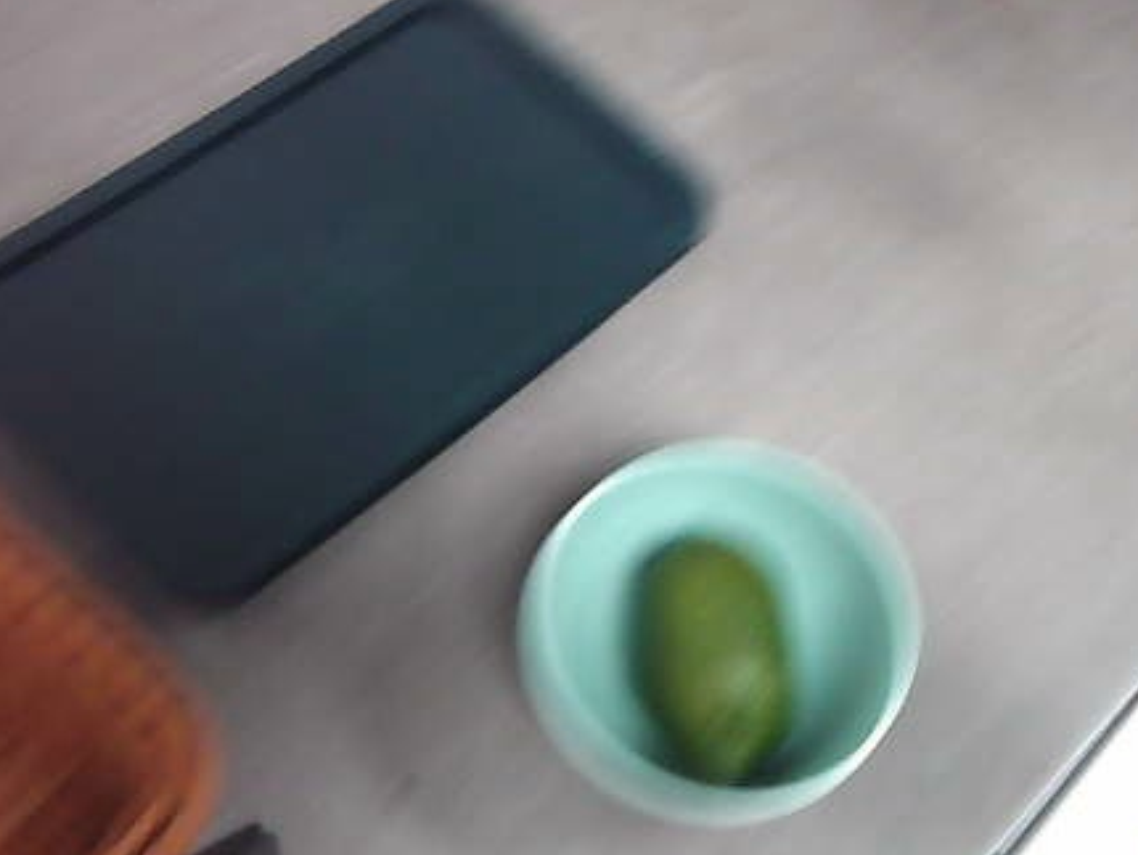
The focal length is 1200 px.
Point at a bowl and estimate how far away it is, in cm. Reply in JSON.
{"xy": [567, 694], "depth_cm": 37.2}
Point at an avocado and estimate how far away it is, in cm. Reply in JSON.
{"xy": [713, 657], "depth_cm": 37.9}
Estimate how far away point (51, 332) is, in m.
0.437
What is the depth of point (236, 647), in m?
0.405
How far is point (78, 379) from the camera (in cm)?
43.1
